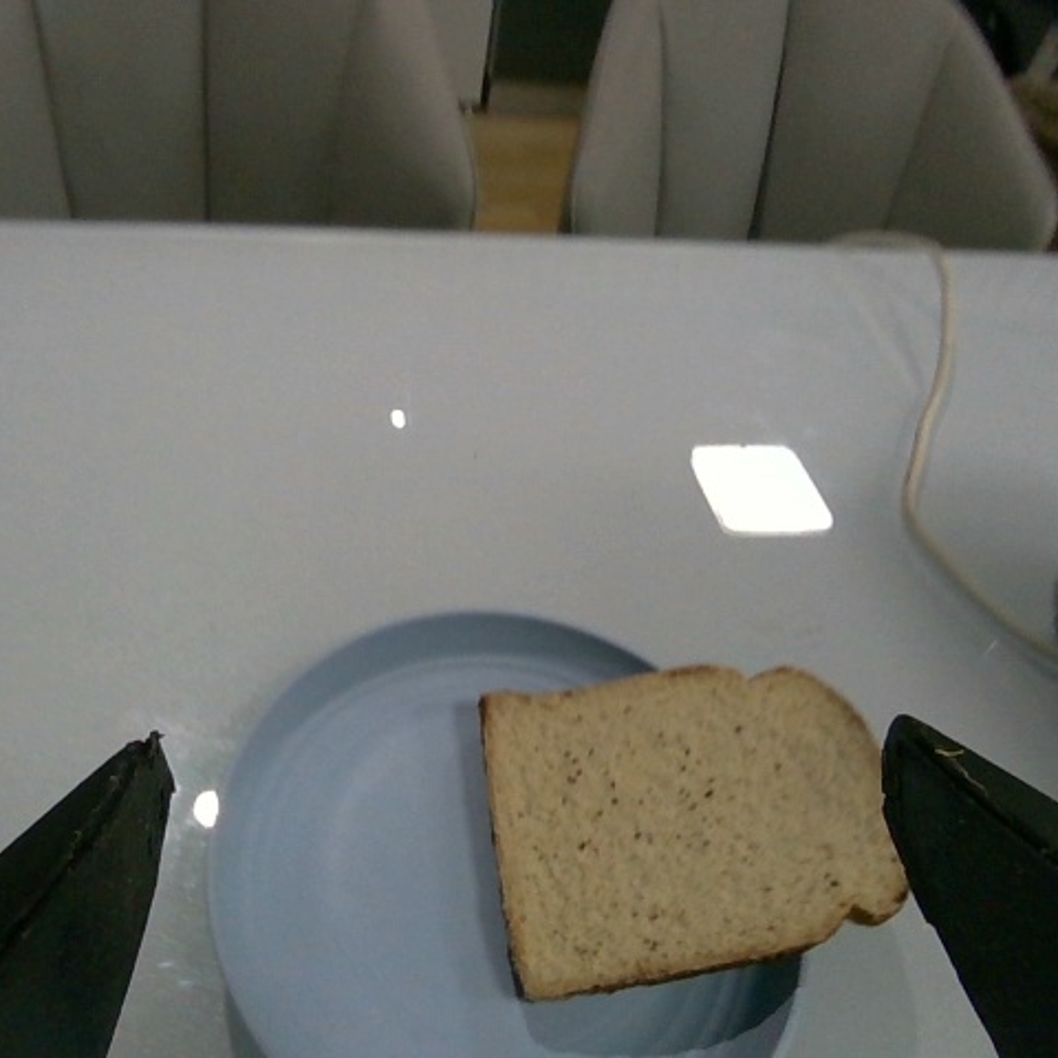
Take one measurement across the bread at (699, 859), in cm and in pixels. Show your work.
True size ≈ 10.2 cm
Opposite edges: (671, 671), (715, 967)
Size in the image = √((715 - 671)² + (967 - 671)²) = 299 px
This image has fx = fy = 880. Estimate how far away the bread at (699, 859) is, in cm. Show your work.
Distance = focal length · true size / size in the image = 880 · 10.2 / 299 = 30.0 cm
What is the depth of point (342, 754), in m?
0.336
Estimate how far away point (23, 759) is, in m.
0.326
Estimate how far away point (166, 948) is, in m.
0.280
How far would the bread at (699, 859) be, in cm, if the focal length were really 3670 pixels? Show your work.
Distance = focal length · true size / size in the image = 3670 · 10.2 / 299 = 125.2 cm
